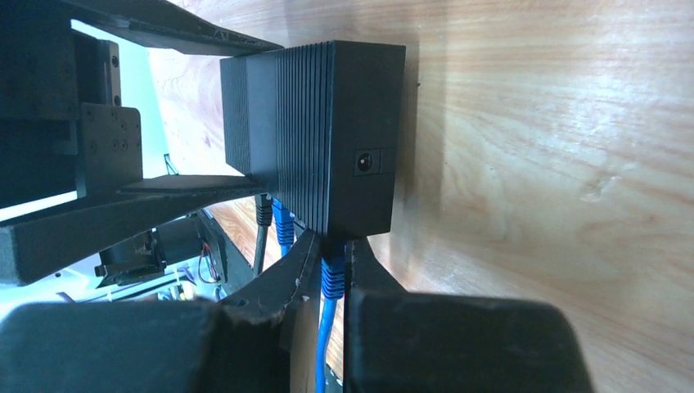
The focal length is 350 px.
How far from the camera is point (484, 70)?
0.336ft

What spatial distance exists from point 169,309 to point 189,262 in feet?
2.31

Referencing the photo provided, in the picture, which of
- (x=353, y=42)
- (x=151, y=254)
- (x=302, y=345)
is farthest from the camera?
(x=151, y=254)

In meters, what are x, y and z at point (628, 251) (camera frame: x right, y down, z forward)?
(0.068, 0.014, 0.083)

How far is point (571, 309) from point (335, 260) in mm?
68

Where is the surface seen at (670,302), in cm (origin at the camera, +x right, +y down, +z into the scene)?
(7.4, 2.4, 7.9)

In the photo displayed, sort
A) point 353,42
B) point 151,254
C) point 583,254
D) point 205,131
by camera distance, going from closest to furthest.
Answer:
point 583,254 < point 353,42 < point 205,131 < point 151,254

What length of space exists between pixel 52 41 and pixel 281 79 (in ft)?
0.28

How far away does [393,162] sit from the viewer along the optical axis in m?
0.13

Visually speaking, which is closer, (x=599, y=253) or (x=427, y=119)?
(x=599, y=253)

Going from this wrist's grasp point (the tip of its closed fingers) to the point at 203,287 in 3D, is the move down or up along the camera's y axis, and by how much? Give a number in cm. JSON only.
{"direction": "down", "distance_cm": 14.7}

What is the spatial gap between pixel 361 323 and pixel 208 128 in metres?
0.40

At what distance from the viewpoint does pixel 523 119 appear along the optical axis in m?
0.10

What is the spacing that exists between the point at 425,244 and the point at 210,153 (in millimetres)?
333

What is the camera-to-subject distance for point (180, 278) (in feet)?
2.42

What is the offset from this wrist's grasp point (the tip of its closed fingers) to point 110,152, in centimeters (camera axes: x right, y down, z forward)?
(-10.8, -3.9, 2.2)

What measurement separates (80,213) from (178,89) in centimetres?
39.8

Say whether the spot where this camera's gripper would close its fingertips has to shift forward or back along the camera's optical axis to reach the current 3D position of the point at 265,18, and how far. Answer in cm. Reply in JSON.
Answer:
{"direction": "forward", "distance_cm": 6.2}

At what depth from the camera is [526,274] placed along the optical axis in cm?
10.7

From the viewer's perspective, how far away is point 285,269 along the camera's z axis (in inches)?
3.77

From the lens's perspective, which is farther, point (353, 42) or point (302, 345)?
point (353, 42)

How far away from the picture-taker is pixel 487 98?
0.10 metres

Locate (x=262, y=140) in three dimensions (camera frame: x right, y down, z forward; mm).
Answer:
(-40, -27, 174)

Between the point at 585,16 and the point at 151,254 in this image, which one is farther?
the point at 151,254

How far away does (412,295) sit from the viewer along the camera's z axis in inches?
1.34

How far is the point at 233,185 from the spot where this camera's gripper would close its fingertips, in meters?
0.06

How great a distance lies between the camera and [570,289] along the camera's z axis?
9.7 centimetres
